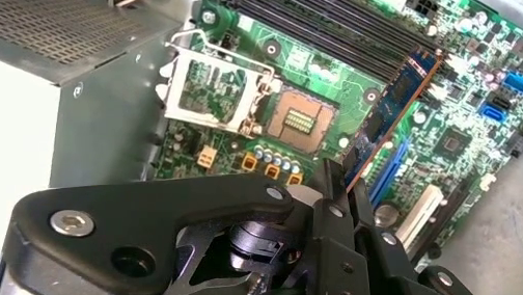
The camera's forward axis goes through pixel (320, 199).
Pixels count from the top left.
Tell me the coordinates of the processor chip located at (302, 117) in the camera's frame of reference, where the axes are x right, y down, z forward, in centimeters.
-1.3, -5.9, 29.5
